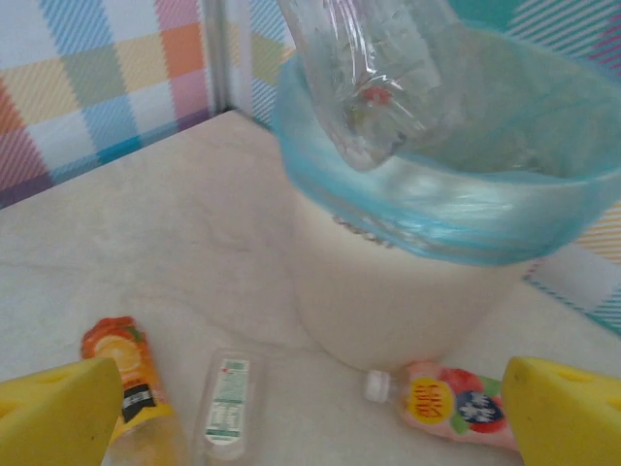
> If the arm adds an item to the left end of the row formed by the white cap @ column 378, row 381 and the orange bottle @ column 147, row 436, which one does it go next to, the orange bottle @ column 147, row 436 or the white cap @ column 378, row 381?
The orange bottle.
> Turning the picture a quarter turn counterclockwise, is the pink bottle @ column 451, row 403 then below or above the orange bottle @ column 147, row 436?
Above.
